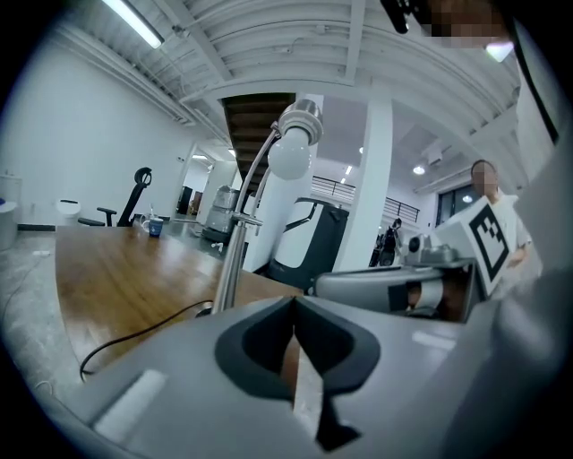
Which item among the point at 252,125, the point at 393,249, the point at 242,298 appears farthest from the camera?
the point at 393,249

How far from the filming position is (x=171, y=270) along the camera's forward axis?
0.357 m

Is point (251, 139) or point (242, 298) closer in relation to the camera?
point (242, 298)

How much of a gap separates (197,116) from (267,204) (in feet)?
8.575

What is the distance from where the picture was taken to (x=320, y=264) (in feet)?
4.361

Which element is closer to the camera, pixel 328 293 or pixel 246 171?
pixel 328 293

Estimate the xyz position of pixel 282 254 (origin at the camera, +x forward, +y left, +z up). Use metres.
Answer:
(1.458, 0.070, -0.272)

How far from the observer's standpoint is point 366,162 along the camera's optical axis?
896 millimetres

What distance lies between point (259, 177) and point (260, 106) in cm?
156.6

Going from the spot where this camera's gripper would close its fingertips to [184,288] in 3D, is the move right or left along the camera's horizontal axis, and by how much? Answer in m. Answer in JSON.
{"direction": "left", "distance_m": 0.302}

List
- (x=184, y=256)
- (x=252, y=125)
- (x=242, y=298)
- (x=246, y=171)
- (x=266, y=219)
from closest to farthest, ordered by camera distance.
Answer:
1. (x=242, y=298)
2. (x=184, y=256)
3. (x=266, y=219)
4. (x=252, y=125)
5. (x=246, y=171)

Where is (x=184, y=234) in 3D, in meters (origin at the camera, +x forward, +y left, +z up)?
(2.208, 1.992, -0.097)

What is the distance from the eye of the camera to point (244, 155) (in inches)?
100.02

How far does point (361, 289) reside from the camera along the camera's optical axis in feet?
0.320

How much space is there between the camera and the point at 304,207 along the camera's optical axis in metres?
1.445

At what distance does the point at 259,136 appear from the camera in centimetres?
208.2

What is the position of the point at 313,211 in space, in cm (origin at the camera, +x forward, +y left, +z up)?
(139.2, -26.2, 19.2)

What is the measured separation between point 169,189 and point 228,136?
1861 millimetres

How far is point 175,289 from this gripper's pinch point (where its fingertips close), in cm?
37.9

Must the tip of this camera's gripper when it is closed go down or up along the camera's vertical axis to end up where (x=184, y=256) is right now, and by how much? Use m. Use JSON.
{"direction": "down", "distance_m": 0.065}

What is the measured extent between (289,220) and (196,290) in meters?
1.260

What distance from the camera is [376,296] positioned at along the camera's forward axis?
9.5 cm

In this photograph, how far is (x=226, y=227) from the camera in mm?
2268

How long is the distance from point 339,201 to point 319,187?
1.126m

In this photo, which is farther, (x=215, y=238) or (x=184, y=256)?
(x=215, y=238)

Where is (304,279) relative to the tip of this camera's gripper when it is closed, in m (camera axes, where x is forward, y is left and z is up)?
(1.231, -0.157, -0.464)

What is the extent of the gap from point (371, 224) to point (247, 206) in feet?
5.789
